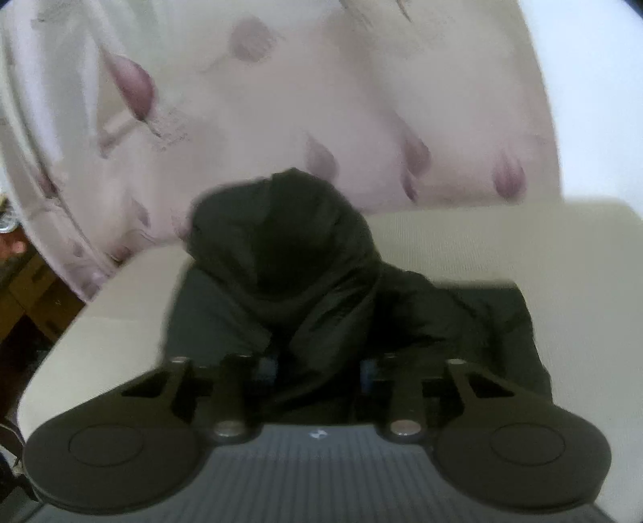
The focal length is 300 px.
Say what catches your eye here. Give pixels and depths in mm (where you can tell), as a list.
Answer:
- black jacket [281, 258]
- floral quilt [322, 101]: 398 mm

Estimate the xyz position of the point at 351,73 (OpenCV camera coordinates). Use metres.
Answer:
(0.044, -0.282, 0.356)

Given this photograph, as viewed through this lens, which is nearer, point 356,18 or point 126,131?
point 356,18

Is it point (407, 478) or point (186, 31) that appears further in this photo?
point (186, 31)

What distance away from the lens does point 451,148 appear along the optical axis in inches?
14.41

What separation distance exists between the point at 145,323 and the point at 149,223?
36.7 centimetres

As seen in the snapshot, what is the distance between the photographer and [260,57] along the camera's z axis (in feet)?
1.19

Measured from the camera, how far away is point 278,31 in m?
0.33

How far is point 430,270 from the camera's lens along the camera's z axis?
0.33 metres

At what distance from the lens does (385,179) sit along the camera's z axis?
458 mm

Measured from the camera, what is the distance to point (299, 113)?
1.375 feet

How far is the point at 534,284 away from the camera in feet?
0.85

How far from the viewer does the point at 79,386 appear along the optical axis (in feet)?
1.16

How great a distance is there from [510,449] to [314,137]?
473mm

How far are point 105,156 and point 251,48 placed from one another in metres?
0.48

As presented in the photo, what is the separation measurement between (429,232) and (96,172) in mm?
779

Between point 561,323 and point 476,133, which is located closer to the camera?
point 561,323

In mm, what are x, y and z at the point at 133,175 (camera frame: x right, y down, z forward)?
(-454, -233, 594)
